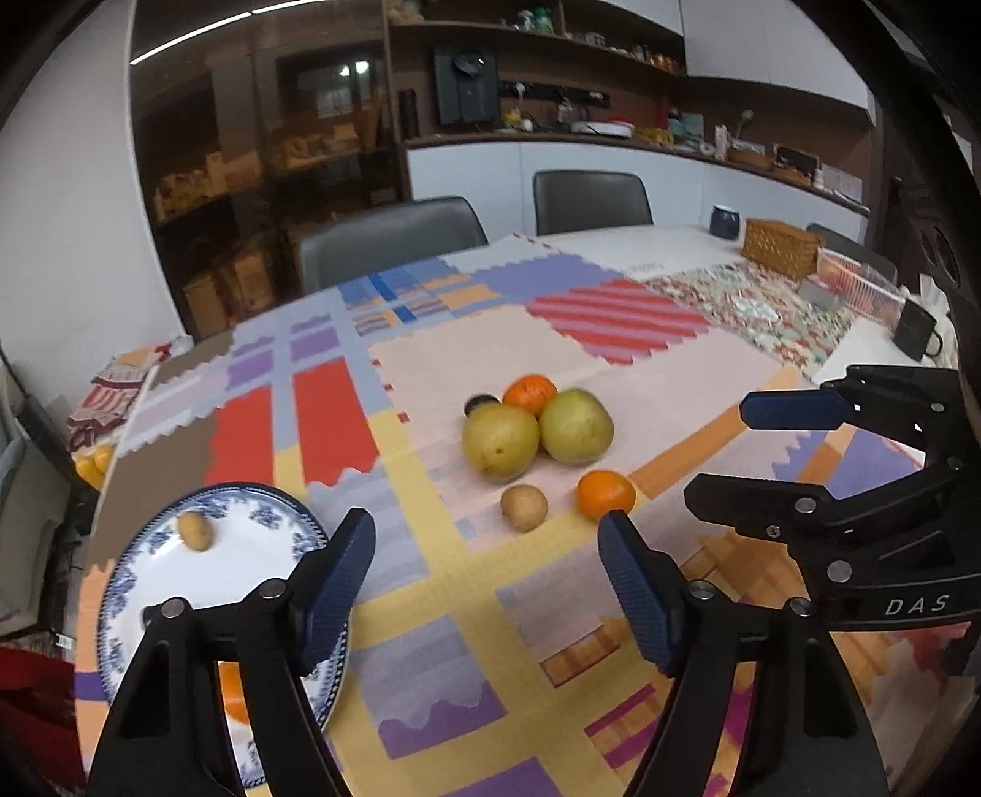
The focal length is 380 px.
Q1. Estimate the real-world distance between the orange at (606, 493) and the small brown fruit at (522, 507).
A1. approximately 1.9 inches

